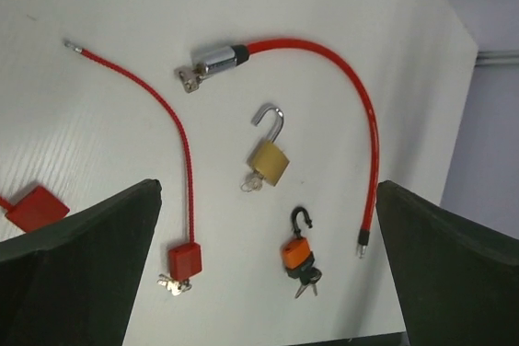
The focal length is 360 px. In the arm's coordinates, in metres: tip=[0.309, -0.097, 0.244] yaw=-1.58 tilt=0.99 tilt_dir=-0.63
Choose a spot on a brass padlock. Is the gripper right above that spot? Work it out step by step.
Brass padlock: pixel (268, 162)
Going straight down, the gripper lands at: (96, 138)
Offset right in the image ≈ 0.191 m
Offset up in the image ≈ -0.042 m
Image right, in the arm's axes = (cos(yaw), sin(yaw)) = (cos(-1.58), sin(-1.58)) = (-0.009, -1.000)
Image up, in the arm's axes = (-sin(yaw), cos(yaw)) = (1.000, -0.009)
Move = offset right × image right + offset up × image up = 0.191 × (-0.009, -1.000) + (-0.042) × (1.000, -0.009) = (-0.044, -0.191) m
Target = tip + move = (0.309, -0.097) + (-0.044, -0.191) = (0.265, -0.288) m
Length of the move = √((-0.044)² + (-0.191)²) = 0.196 m
Lined up (within 0.02 m)? 0.196 ≥ 0.02, so no
